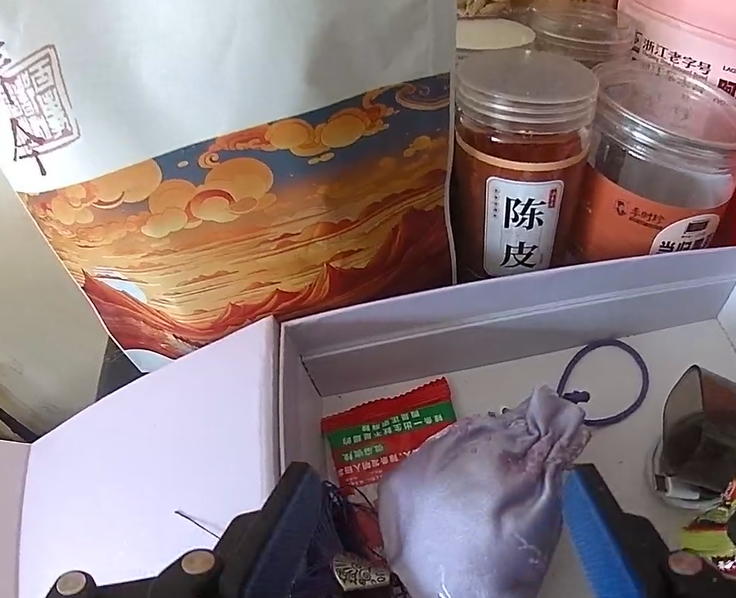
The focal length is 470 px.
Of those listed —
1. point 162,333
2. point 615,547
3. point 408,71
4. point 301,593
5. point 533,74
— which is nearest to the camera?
point 615,547

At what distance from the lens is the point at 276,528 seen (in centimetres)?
8.5

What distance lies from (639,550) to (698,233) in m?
0.168

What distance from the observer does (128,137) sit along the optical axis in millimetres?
128

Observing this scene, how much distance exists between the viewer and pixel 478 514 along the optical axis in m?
0.112

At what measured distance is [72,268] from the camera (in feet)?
0.608

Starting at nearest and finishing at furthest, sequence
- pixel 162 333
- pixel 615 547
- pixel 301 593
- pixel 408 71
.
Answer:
pixel 615 547, pixel 301 593, pixel 408 71, pixel 162 333

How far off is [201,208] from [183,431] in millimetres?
84

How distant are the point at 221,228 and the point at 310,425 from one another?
86 mm

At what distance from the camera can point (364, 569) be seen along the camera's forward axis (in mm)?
128

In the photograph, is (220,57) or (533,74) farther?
(533,74)

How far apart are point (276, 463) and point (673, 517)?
6.31 inches

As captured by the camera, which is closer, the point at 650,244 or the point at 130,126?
the point at 130,126

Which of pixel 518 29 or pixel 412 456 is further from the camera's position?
pixel 518 29

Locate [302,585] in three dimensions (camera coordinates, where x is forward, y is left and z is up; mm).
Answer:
(116, 22, -81)

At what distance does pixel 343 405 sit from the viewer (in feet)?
0.693

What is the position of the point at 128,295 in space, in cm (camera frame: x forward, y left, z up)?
(18.5, 10.5, 0.4)

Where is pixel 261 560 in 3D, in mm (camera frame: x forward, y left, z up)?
(75, 21, -47)

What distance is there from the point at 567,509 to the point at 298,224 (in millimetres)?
122

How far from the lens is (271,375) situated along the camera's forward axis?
163 millimetres

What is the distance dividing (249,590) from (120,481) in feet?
0.453

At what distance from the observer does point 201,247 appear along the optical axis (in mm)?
160

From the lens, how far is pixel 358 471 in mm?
183
